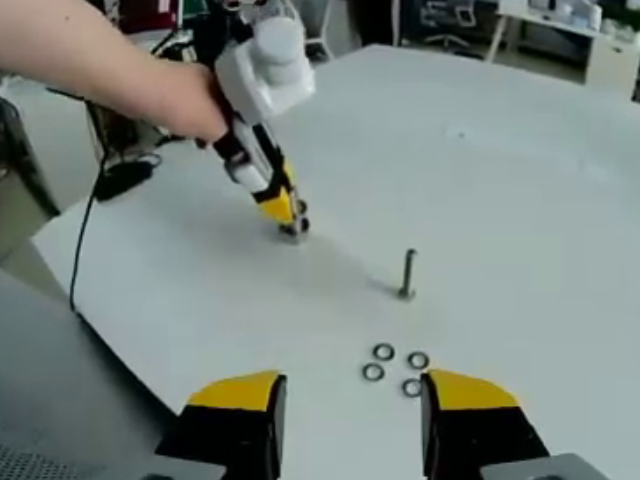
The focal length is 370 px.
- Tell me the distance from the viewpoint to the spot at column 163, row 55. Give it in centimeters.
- about 59.8 cm
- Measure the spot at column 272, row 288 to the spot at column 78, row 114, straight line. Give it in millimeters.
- about 1939 mm
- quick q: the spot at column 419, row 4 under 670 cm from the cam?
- yes
